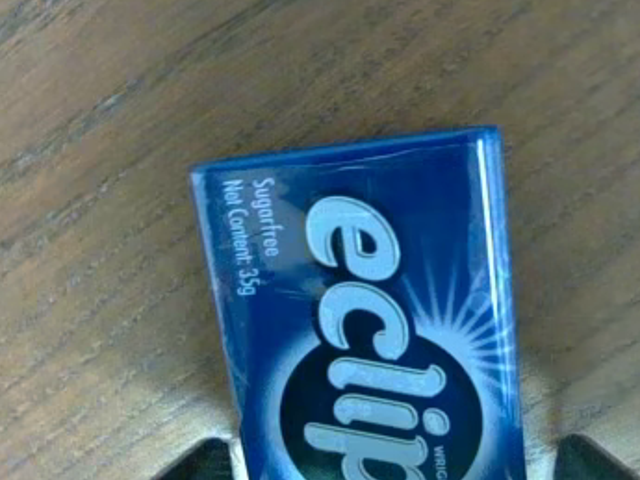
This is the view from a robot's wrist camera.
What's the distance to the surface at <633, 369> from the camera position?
3.7 inches
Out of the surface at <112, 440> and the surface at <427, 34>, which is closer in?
The surface at <427, 34>
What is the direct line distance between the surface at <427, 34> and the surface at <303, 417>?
2.3 inches
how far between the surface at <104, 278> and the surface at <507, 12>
3.0 inches
